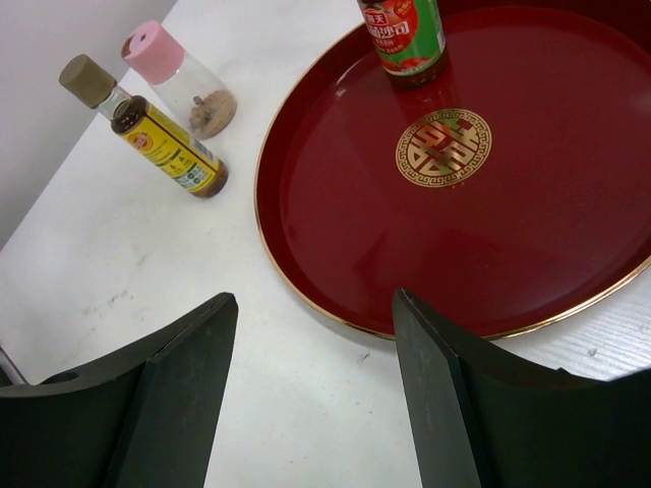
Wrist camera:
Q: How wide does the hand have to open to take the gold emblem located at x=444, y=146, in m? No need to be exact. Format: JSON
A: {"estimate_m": 0.07}
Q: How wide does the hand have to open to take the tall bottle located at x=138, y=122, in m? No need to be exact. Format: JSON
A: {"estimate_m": 0.04}
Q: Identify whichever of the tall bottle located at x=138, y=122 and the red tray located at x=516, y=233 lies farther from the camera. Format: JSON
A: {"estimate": "tall bottle"}
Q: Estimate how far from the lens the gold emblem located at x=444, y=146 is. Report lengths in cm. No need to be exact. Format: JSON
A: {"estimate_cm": 30}
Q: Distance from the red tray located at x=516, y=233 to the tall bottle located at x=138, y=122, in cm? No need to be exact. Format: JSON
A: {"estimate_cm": 29}
